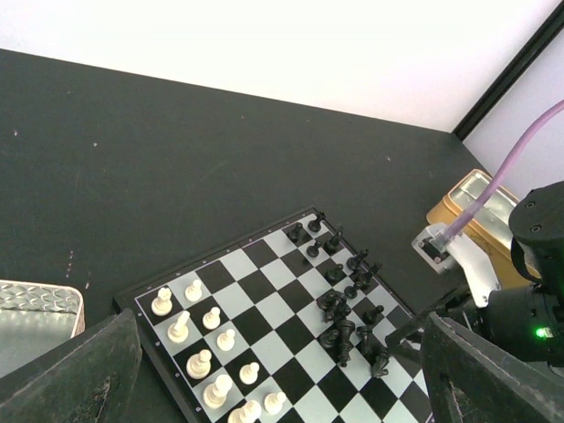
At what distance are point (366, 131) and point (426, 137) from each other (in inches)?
7.55

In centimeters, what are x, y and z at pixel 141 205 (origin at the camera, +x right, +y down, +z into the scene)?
(-16.5, -0.7, 41.7)

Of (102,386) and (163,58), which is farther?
(163,58)

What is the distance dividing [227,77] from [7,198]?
43.6 cm

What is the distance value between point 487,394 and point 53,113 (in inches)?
21.63

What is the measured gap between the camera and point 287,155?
589mm

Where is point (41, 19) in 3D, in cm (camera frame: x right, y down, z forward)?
(-35.8, -28.5, 52.3)

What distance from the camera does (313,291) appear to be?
0.402 metres

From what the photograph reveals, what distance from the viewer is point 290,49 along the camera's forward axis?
66.7 cm

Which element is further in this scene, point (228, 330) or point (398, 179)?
point (398, 179)

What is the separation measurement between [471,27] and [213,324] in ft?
2.568

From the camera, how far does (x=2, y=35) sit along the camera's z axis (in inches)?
20.72

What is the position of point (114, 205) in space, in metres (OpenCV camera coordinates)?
(-0.191, -0.007, 0.403)

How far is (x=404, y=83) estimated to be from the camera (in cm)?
80.5

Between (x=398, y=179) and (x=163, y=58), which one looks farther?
(x=398, y=179)

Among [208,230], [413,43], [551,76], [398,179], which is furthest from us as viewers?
[551,76]

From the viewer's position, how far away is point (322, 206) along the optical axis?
53.3cm

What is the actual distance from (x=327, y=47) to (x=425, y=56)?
23.5cm

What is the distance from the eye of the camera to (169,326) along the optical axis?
0.317 metres

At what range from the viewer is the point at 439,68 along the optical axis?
0.799 m

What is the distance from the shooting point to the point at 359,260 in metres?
0.438

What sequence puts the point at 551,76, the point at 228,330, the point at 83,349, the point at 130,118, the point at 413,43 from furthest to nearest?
the point at 551,76, the point at 413,43, the point at 130,118, the point at 228,330, the point at 83,349

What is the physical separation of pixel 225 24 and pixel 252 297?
0.471 metres
